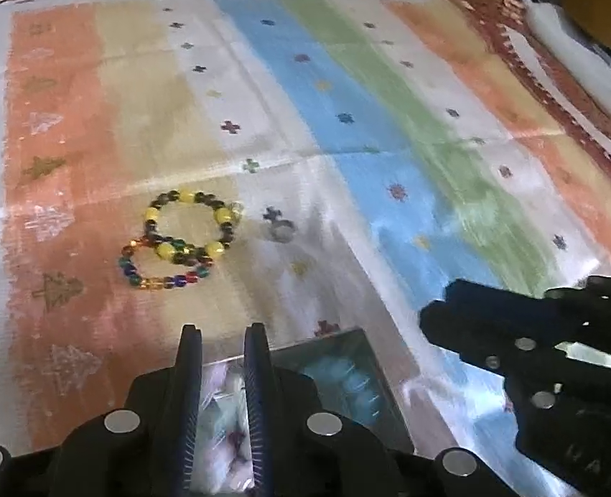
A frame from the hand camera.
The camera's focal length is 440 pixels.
> is the spot at x=33, y=148 further away than 0.2 m from cam
True or false?
True
> Which is nearest the camera out of the spot at x=517, y=372 and the spot at x=24, y=302? Answer in a sentence.
Comparing how far the spot at x=517, y=372 and the spot at x=24, y=302 are from the camera, the nearer is the spot at x=517, y=372.
> Along the viewing direction, how far away is the spot at x=560, y=8? (Unit: m) Answer in a sentence.
In this image, the depth of the spot at x=560, y=8 is roughly 0.866 m.
